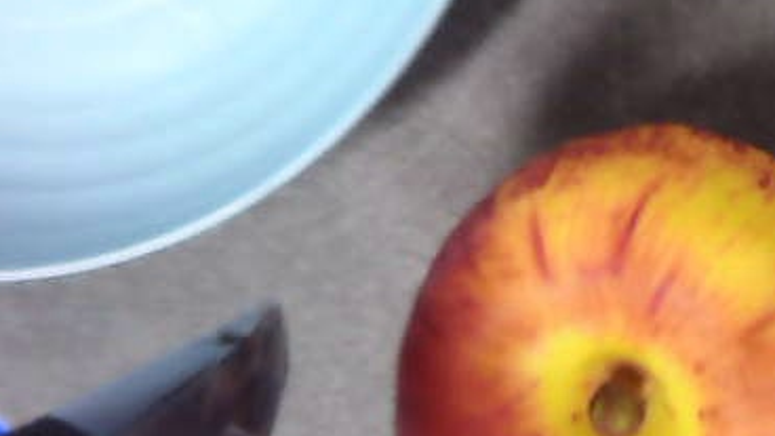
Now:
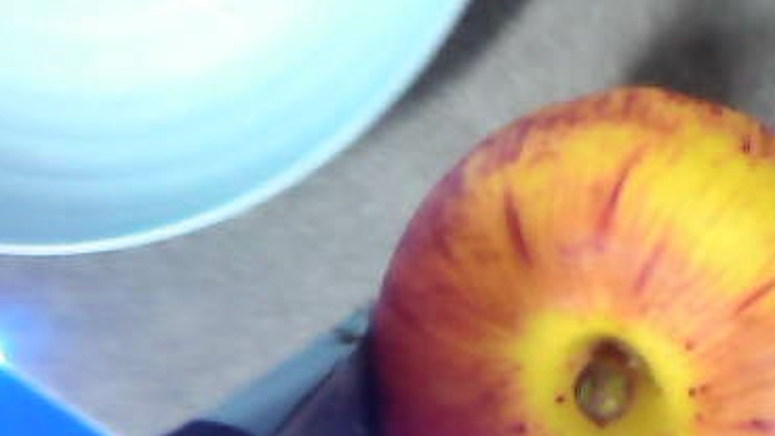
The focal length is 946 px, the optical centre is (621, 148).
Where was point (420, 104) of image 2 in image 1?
[401, 108]
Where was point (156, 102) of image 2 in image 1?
[110, 105]
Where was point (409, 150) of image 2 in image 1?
[393, 160]
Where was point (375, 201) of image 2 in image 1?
[355, 216]
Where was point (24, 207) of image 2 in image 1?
out of view
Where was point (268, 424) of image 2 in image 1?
on the gripper
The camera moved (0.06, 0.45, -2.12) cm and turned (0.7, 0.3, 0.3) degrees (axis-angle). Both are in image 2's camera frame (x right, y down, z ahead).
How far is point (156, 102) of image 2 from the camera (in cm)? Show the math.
In image 1: (110, 105)
Lens distortion: small
With the camera's turn undone = (110, 105) rotated by (-0.7, -0.3, -0.3) degrees = (104, 119)
Parallax in x = 104 - 156 = -52 px
Pixels from centre = 104 - 621 = -517 px
Depth = (focal length * move right - pixels from centre * move ahead) / parallax = (946 * 0.06 - (-517) * (-2.12)) / (-52) = (56.76 - 1096.04) / (-52) = -1039.28 / (-52) = 20.0 cm
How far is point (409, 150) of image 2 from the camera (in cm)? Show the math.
In image 1: (393, 160)
Lens distortion: small
With the camera's turn undone = (393, 160) rotated by (-0.7, -0.3, -0.3) degrees = (388, 173)
Parallax in y = 173 - 150 = 23 px
Pixels from centre = 173 - 148 = 25 px
Depth = (focal length * move down - pixels from centre * move ahead) / parallax = (946 * 0.45 - 25 * (-2.12)) / 23 = (425.7 - (-53)) / 23 = 478.7 / 23 = 20.8 cm
